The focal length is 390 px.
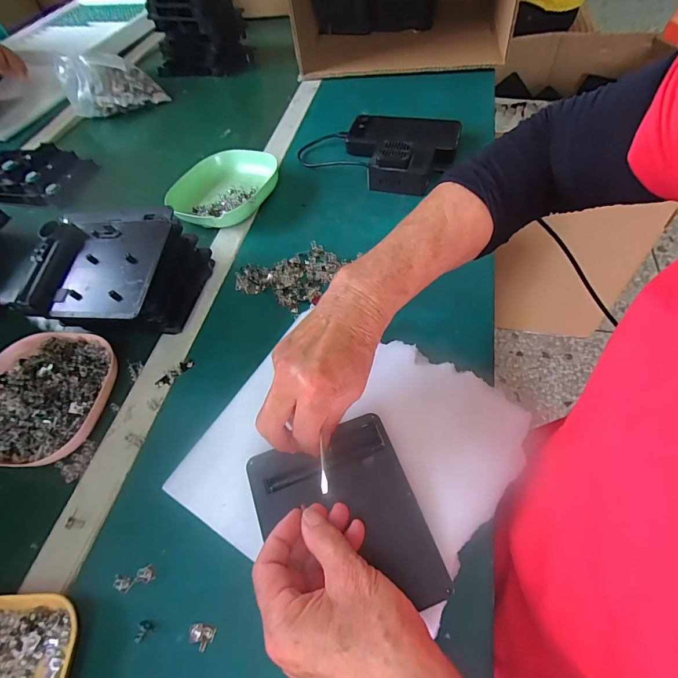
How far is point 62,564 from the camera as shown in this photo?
298 millimetres

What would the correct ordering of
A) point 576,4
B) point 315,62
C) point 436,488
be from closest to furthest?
1. point 436,488
2. point 315,62
3. point 576,4

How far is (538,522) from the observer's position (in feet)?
0.865

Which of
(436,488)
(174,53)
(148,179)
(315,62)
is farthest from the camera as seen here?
(174,53)

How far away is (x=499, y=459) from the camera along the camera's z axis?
1.000ft

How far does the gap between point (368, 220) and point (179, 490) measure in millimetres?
362

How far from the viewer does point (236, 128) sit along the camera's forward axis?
67.0 centimetres

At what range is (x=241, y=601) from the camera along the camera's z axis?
0.281m

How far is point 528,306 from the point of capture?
3.978 feet

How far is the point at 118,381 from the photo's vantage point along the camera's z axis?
1.253 feet

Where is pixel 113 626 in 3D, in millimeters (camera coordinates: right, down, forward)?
(-157, 200, 270)

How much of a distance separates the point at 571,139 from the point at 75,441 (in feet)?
1.541

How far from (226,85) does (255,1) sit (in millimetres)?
318

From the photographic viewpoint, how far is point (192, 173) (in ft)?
1.793

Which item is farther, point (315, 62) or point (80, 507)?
point (315, 62)

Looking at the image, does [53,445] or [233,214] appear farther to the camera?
[233,214]

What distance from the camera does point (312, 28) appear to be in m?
0.689

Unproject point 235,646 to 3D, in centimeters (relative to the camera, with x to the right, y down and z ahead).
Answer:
(-7.0, 20.9, 26.4)

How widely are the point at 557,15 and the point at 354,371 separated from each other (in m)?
1.496

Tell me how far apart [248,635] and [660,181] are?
399mm

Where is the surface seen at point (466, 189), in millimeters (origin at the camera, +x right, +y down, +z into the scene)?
(97, -113, 295)

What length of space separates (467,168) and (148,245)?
0.295m
